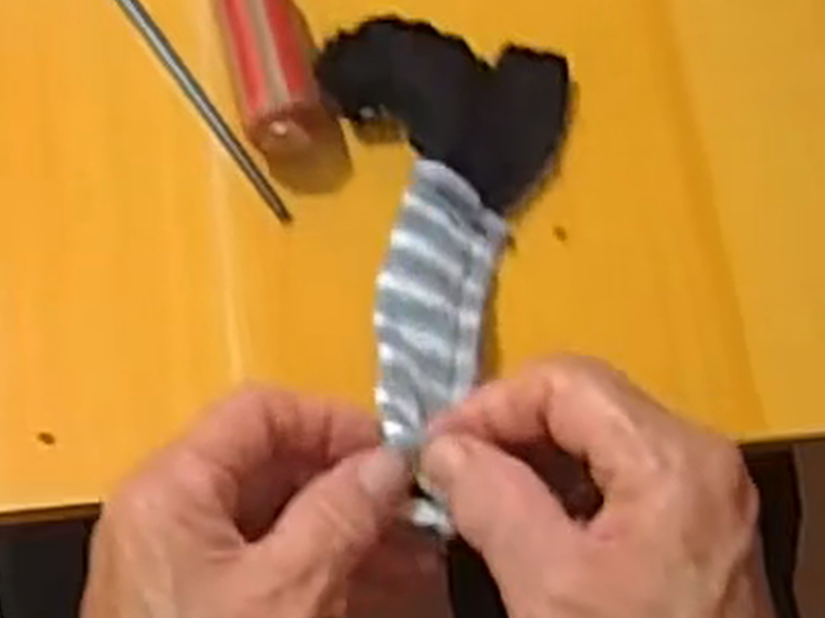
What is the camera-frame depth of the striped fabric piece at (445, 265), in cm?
41.2
